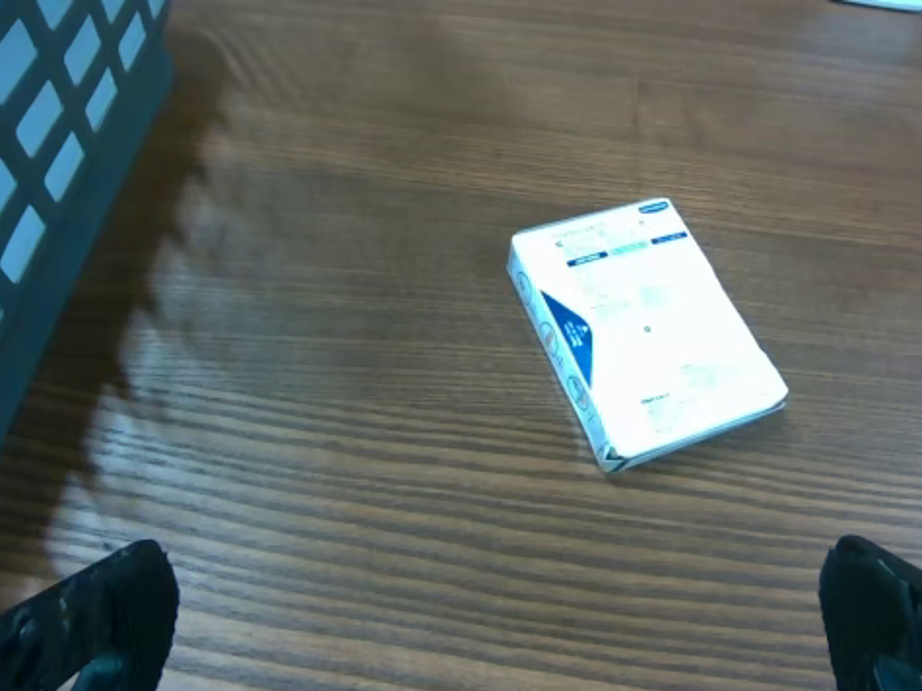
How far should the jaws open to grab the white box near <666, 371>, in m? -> 0.080 m
